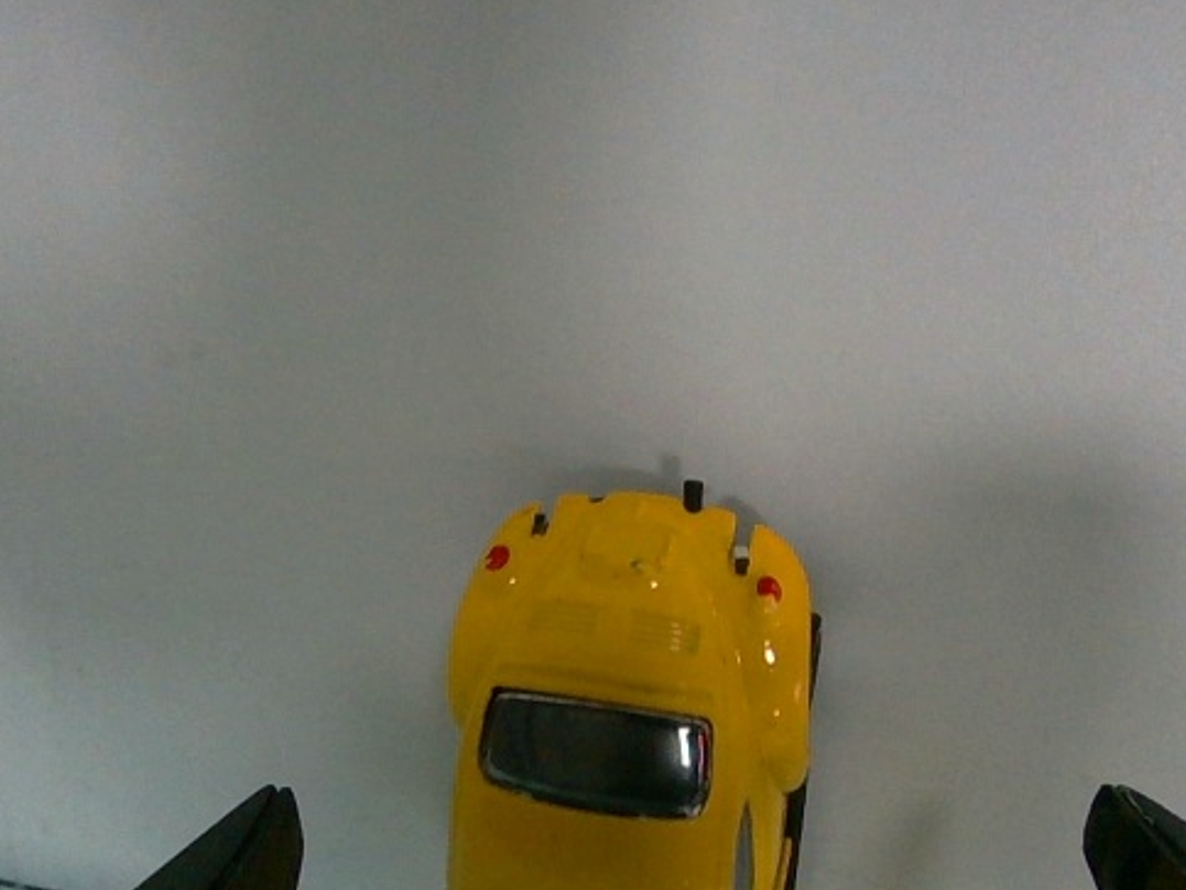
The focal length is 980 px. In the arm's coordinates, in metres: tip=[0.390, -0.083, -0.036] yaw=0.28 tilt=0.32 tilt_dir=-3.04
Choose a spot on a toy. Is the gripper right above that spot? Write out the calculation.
Toy: pixel (626, 847)
Spot straight below the gripper: (675, 793)
Offset right in the picture ≈ -0.002 m
Offset up in the picture ≈ 0.000 m
Picture right, in the arm's axes = (cos(yaw), sin(yaw)) = (cos(0.28), sin(0.28)) = (0.961, 0.276)
Picture up, in the arm's axes = (-sin(yaw), cos(yaw)) = (-0.276, 0.961)
Move = offset right × picture right + offset up × picture up = -0.002 × (0.961, 0.276) + 0.000 × (-0.276, 0.961) = (-0.002, -0.001) m
Target = tip + move = (0.390, -0.083) + (-0.002, -0.001) = (0.388, -0.084) m
Length of the move = √((-0.002)² + (-0.001)²) = 0.002 m
Lined up (within 0.02 m)? 0.002 < 0.02, so yes
